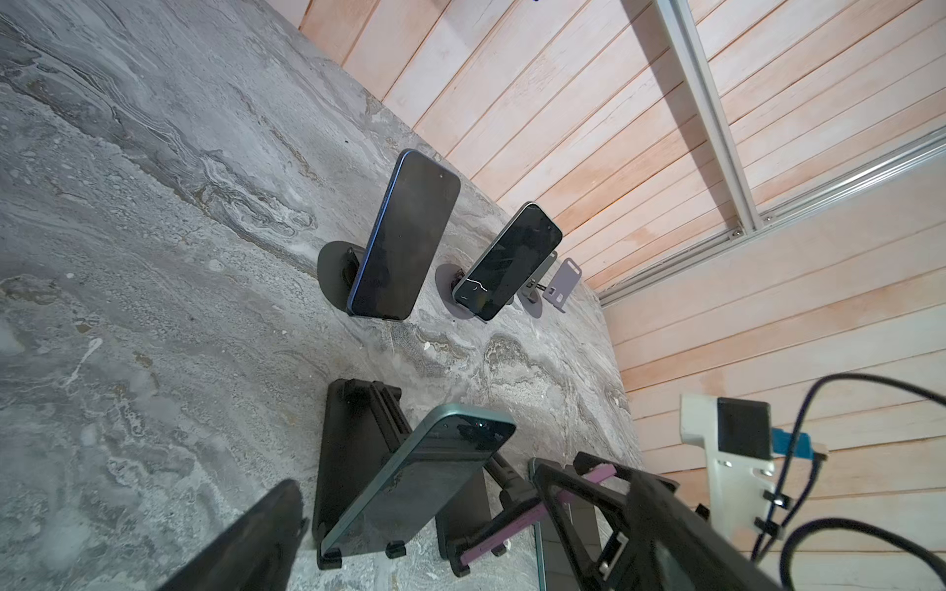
* **fingertip centering move for the blue phone at (422,193):** Left 3.7 cm; up 3.7 cm.
* **the blue phone at (422,193) depth estimate:** 28.7 cm.
* **gripper lateral delta to the black folding stand at (366,429):** Left 8.6 cm.
* **the round-based stand at (336,269) distance from viewpoint:** 33.8 cm.
* **TCP advance needed to reach the black folding stand at (366,429):** 15.0 cm.
* **the round-based stand at (336,269) L/R of the gripper:** Left.
